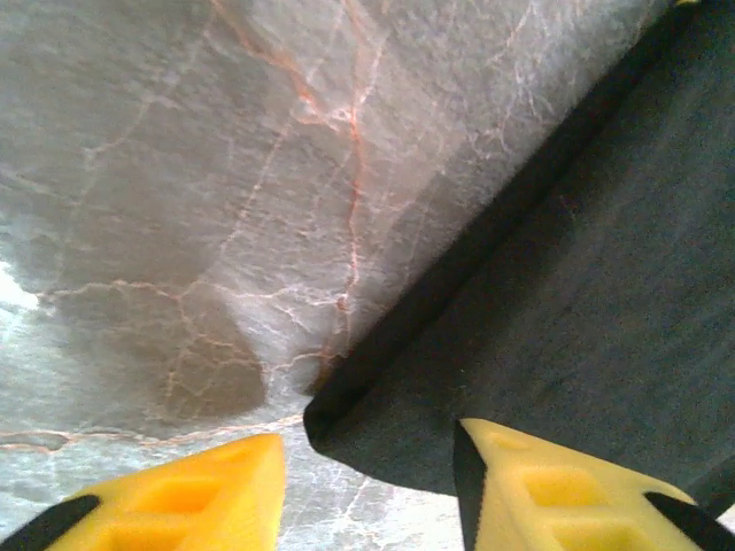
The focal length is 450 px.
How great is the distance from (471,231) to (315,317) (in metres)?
0.038

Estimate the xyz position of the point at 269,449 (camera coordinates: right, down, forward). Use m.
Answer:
(-0.017, 0.031, 0.081)

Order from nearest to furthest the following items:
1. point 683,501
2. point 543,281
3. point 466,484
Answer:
point 683,501
point 466,484
point 543,281

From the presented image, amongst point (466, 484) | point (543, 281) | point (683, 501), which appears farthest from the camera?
point (543, 281)

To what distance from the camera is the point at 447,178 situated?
0.089 m

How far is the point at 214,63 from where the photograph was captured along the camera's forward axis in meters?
0.064

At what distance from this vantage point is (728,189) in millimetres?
118

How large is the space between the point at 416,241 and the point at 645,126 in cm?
5.4

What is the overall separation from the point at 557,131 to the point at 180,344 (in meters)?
0.087

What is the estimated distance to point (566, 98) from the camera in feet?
0.295

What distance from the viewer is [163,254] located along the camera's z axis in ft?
0.244

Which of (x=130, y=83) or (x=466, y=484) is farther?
(x=466, y=484)

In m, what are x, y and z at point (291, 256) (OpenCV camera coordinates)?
(-0.013, -0.004, 0.084)

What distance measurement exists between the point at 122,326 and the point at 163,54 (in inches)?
1.77

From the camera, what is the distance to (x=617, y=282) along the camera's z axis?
12.1 cm

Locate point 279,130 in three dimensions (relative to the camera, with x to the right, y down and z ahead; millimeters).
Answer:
(-13, -23, 72)

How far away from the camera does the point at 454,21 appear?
0.074 metres

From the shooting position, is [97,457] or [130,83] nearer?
[130,83]

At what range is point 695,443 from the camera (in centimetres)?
19.6

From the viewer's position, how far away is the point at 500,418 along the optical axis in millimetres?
127

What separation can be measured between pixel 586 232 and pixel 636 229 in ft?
0.070

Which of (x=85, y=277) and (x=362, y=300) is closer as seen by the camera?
(x=85, y=277)

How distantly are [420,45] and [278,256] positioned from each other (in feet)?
0.142
